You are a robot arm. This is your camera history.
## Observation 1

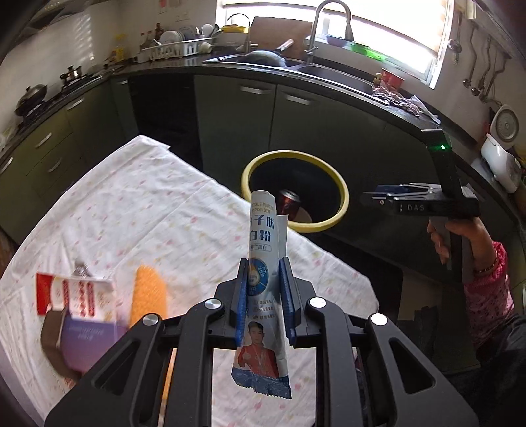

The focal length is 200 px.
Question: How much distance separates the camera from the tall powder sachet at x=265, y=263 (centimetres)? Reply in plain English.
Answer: 10.4 centimeters.

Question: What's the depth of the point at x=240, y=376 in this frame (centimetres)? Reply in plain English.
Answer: I'd say 9.1 centimeters.

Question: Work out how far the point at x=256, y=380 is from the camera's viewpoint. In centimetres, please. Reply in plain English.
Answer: Approximately 8.5 centimeters.

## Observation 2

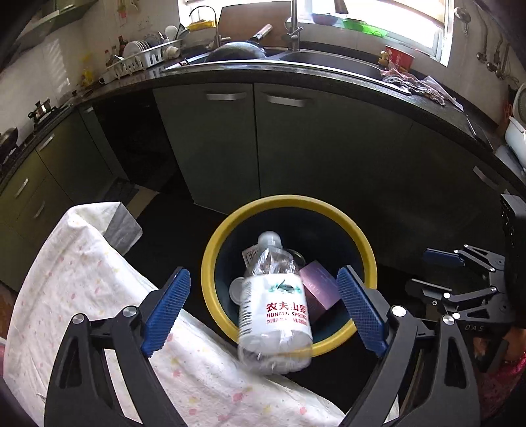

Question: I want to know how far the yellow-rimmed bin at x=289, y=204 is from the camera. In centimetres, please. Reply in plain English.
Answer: 30.9 centimeters from the camera.

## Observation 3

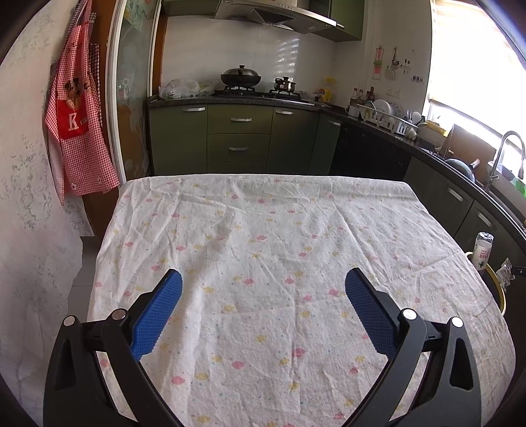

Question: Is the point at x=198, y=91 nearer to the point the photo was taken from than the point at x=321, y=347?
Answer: nope

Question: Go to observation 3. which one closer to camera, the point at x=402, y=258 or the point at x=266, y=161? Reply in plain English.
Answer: That would be the point at x=402, y=258.

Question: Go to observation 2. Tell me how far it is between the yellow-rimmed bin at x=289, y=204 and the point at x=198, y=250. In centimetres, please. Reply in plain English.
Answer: My estimate is 77.1 centimeters.

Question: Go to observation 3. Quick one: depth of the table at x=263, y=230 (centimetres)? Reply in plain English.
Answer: Close to 25.7 centimeters.

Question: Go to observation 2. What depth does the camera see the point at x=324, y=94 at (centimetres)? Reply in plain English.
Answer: 38.5 centimeters from the camera.

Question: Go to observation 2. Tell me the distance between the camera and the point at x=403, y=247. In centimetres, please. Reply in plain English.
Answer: It's about 65.4 centimeters away.

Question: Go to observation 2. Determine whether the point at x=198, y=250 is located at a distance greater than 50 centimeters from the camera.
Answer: yep

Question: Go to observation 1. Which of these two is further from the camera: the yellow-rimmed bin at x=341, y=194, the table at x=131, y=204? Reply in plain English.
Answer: That would be the yellow-rimmed bin.

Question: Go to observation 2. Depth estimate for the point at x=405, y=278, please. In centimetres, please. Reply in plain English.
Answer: Looks like 81.8 centimeters.

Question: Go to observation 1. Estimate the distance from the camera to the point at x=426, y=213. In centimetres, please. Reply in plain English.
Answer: The camera is 17.5 centimeters from the point at x=426, y=213.

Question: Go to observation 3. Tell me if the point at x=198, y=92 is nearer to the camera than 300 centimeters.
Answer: yep

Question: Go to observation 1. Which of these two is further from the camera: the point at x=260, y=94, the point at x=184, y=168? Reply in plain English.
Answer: the point at x=260, y=94

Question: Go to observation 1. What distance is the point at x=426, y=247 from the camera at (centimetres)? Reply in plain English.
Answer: It's roughly 78.2 centimeters from the lens.

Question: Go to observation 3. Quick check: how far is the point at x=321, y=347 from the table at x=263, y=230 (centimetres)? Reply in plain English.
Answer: My estimate is 15.7 centimeters.

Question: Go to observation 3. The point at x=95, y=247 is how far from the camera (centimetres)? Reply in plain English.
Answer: It's roughly 93.3 centimeters from the lens.

